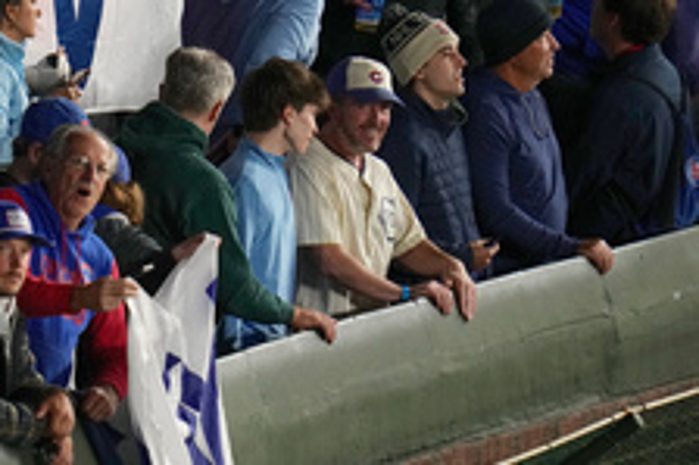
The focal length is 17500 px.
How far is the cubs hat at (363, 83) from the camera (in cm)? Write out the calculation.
Opposite edges: (325, 78), (393, 82)
True span ≈ 19.5 cm
Span in the image = √((393 − 325)² + (82 − 78)²) = 68 px
Depth = focal length × true span ÷ span in the image = 17500 × 19.5 ÷ 68 = 5018.4 cm
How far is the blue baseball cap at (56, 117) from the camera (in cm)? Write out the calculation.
Opposite edges: (17, 138), (82, 108)
True span ≈ 18.6 cm
Span in the image = √((82 − 17)² + (138 − 108)²) = 72 px
Depth = focal length × true span ÷ span in the image = 17500 × 18.6 ÷ 72 = 4520.8 cm
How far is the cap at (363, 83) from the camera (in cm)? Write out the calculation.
Opposite edges: (326, 77), (393, 81)
True span ≈ 19.3 cm
Span in the image = √((393 − 326)² + (81 − 77)²) = 67 px
Depth = focal length × true span ÷ span in the image = 17500 × 19.3 ÷ 67 = 5041.0 cm
